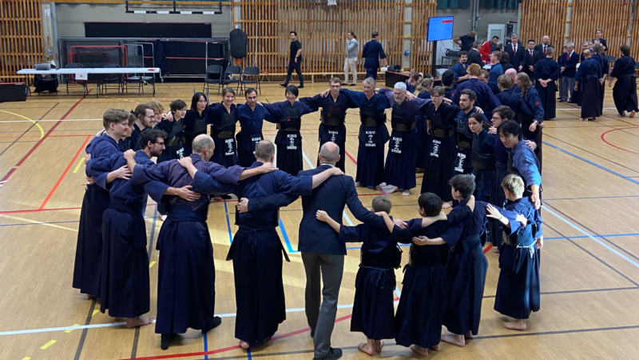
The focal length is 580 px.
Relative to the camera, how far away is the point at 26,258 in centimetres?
708

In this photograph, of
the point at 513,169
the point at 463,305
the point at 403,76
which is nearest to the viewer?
the point at 463,305

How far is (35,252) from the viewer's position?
7273 millimetres

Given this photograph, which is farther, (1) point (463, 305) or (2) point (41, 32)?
(2) point (41, 32)

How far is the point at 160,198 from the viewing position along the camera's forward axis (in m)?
5.04

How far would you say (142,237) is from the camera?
542 centimetres

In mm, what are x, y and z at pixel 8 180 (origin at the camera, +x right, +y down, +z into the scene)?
(-5444, 7, 10172)

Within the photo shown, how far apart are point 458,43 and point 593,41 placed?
14.3ft

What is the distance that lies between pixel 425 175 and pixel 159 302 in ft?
16.9

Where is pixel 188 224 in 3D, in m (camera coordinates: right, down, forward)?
(-1.15, 0.39, 5.13)

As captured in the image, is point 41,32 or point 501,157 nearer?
point 501,157

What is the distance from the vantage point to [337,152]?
5.07m

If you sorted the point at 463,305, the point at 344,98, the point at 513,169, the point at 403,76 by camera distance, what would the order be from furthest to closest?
the point at 403,76 → the point at 344,98 → the point at 513,169 → the point at 463,305

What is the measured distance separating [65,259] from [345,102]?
15.5 feet

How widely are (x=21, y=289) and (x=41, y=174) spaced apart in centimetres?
485

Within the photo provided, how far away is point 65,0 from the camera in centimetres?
2133

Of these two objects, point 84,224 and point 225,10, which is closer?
point 84,224

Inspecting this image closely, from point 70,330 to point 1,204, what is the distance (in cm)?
440

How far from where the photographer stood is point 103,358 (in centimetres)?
505

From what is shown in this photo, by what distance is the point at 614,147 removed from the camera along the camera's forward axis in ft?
42.0

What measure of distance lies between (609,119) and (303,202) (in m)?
13.8

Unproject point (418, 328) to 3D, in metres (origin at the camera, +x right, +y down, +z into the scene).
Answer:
(0.86, 1.27, 5.00)

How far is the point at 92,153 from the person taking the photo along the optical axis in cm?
581
